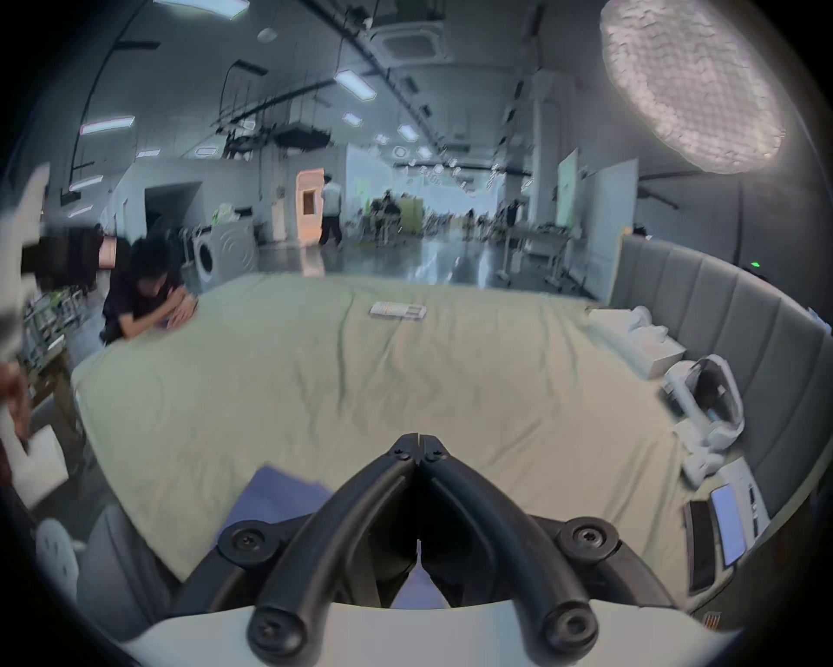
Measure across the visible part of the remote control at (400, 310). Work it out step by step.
Real span ≈ 16.4 cm
Edge pixels: (371, 308), (425, 313)
Span in the image = √((425 - 371)² + (313 - 308)²) = 54 px
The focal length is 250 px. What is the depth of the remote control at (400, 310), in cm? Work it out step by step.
Distance from the camera = focal length · real span / span in the image = 250 · 16.4 / 54 = 75.9 cm
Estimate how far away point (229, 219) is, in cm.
211.1
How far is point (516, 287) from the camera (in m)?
2.92
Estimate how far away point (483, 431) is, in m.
0.34
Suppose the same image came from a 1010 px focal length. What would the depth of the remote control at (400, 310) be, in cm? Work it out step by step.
Distance from the camera = focal length · real span / span in the image = 1010 · 16.4 / 54 = 306.7 cm
